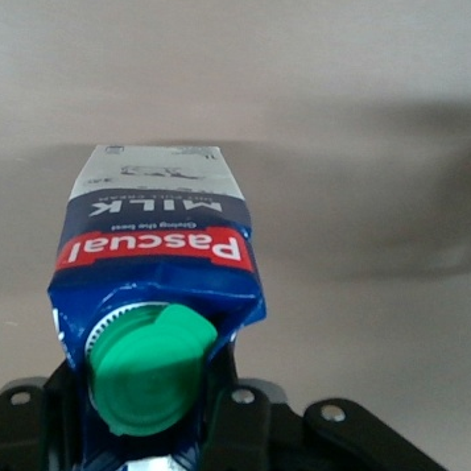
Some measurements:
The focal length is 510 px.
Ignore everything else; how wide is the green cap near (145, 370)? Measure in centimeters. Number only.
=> 2.9
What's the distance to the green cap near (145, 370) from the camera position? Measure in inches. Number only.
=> 4.7
